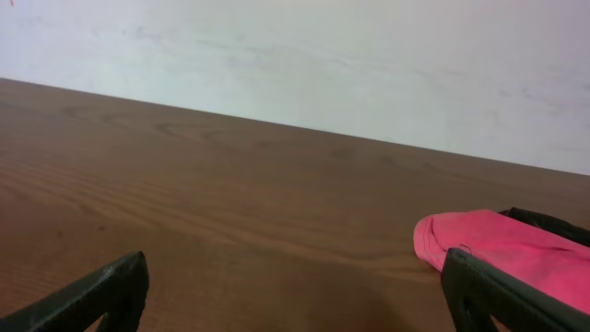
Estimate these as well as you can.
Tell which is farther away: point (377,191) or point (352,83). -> I'd go with point (352,83).
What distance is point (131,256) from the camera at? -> Close to 0.088 metres.
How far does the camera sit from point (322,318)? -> 0.263 metres, roughly.
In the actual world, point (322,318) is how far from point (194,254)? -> Roughly 0.142 metres.
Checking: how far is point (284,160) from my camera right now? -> 0.496 metres or so.
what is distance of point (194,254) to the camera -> I'd say 0.309 metres.
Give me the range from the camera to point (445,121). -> Its depth is about 0.565 metres.
